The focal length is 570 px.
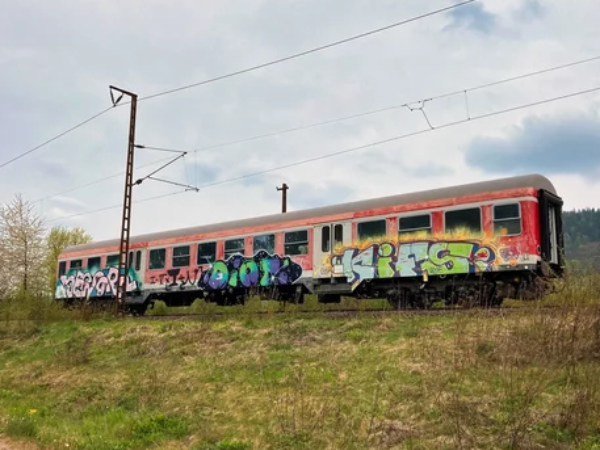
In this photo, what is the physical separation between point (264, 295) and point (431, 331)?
350 inches

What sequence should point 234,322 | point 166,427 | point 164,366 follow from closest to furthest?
point 166,427, point 164,366, point 234,322

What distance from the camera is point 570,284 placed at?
288 inches

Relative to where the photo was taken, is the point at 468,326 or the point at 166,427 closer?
the point at 166,427

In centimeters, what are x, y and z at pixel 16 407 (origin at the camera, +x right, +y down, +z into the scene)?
(-457, 295, 915)

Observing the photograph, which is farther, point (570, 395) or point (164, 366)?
point (164, 366)

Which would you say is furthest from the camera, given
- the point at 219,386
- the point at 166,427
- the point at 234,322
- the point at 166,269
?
the point at 166,269

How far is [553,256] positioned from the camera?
13.6 metres

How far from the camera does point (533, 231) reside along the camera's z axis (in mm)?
13011

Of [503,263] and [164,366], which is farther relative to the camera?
[503,263]

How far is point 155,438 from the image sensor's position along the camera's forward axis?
6.67 m

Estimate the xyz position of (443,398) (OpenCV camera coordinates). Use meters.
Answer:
(1.56, 1.89, 6.15)

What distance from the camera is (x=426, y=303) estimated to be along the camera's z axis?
14293mm

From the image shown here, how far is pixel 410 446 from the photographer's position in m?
5.27

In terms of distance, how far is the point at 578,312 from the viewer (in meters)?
6.89

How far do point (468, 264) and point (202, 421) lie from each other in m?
8.76

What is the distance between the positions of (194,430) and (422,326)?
14.8 ft

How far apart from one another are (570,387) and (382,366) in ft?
8.33

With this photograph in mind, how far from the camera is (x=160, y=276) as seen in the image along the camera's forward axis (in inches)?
858

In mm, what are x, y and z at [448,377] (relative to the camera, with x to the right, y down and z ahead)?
(1775, 1824, 6746)

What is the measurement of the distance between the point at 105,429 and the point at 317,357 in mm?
3329

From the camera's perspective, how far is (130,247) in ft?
76.7

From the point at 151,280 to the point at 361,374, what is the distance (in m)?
16.0
